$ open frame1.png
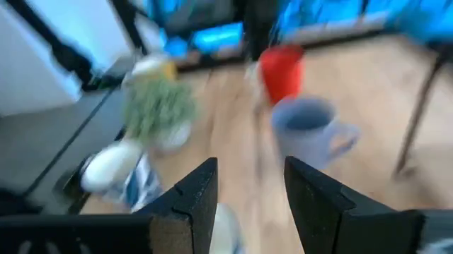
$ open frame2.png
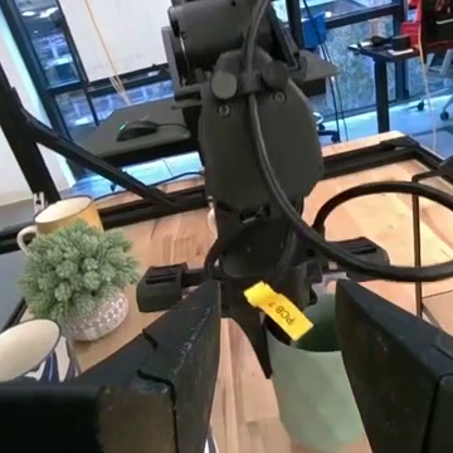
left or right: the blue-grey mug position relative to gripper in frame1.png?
right
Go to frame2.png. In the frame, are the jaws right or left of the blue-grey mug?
right
